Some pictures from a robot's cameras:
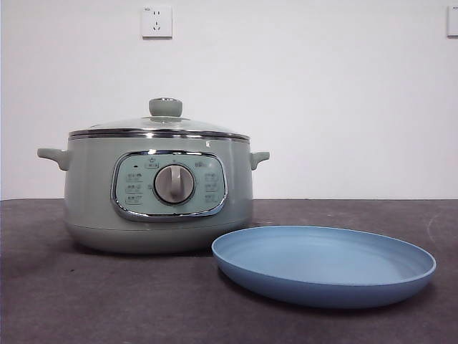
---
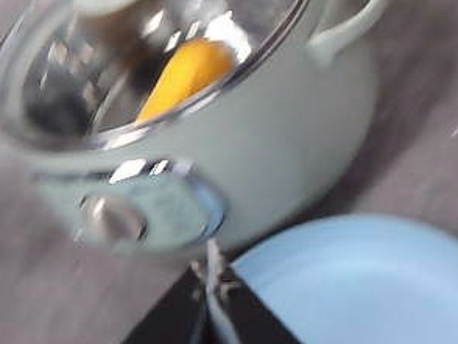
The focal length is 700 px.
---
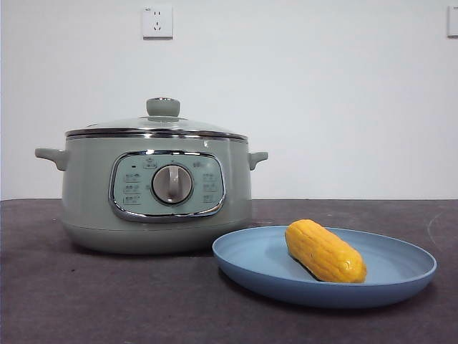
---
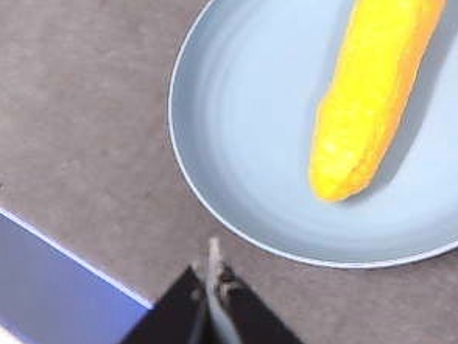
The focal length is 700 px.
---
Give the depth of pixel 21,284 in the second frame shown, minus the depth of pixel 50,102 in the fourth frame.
4.1 inches.
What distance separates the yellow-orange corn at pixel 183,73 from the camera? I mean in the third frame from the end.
18.8 inches.
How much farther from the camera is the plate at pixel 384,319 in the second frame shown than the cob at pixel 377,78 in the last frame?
2.6 inches.
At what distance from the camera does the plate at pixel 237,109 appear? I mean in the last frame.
14.8 inches.
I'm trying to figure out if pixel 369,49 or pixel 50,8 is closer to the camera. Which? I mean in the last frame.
Pixel 369,49.
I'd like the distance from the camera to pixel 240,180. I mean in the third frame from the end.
15.7 inches.
